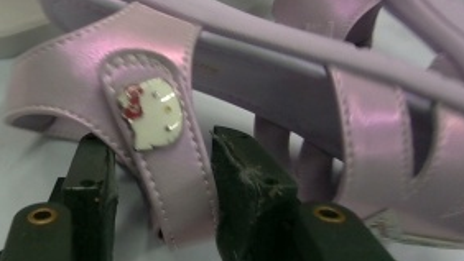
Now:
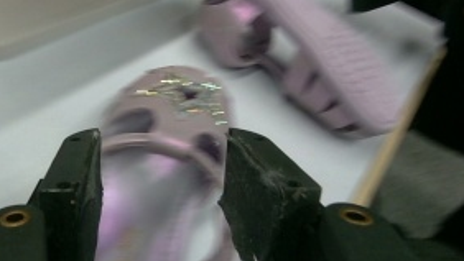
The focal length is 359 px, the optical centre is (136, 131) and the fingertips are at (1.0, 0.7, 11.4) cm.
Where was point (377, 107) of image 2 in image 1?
out of view
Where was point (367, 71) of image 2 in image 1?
out of view
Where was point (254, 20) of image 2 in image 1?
[361, 15]
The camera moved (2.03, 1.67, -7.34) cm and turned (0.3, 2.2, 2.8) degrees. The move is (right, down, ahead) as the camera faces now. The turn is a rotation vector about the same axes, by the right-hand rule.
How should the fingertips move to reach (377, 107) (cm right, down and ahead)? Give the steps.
In image 1: out of view, so can't triangulate
Depth ≈ 22.9 cm
Right of the camera ≈ 15.6 cm
Down from the camera ≈ -1.6 cm
From the fingertips = (right, down, depth) - fingertips = (15.6, -1.6, 22.9) - (1.0, 0.7, 11.4) = (14.6, -2.3, 11.5) cm
Between the fingers? no
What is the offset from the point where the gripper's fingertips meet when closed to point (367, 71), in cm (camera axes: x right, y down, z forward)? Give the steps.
In image 1: out of view, so can't triangulate
Depth ≈ 24.1 cm
Right of the camera ≈ 15.7 cm
Down from the camera ≈ -4.1 cm
From the fingertips = (right, down, depth) - fingertips = (15.7, -4.1, 24.1) - (1.0, 0.7, 11.4) = (14.7, -4.8, 12.7) cm
Between the fingers? no
